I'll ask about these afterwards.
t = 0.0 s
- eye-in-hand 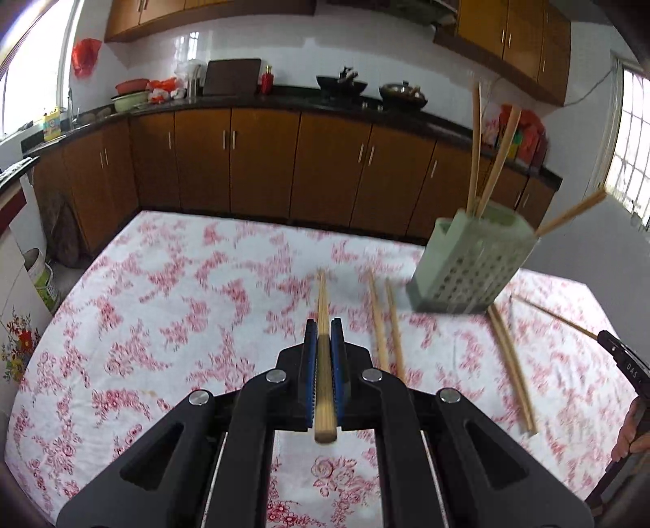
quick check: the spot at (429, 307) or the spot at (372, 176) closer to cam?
The spot at (429, 307)
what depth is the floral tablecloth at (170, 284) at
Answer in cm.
26.3 cm
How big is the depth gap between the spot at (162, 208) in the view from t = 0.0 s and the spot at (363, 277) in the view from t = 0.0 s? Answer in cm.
112.1 cm
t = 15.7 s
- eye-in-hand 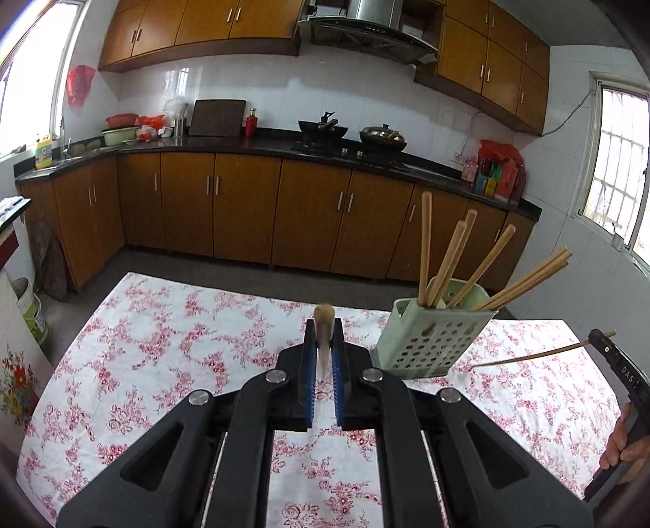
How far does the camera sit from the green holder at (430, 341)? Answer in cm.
28.0 cm
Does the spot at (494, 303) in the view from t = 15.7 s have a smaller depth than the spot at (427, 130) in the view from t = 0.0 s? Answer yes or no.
Yes
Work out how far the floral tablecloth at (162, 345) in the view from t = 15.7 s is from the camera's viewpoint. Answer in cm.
28.5 cm
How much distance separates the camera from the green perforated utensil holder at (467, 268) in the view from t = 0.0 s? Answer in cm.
25.0 cm
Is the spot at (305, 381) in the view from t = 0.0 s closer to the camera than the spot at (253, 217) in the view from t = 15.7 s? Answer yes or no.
Yes
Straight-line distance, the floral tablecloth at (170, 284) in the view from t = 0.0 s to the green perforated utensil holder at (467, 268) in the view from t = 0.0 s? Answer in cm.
34.8 cm
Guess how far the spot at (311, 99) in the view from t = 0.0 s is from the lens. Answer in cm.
128.6 cm
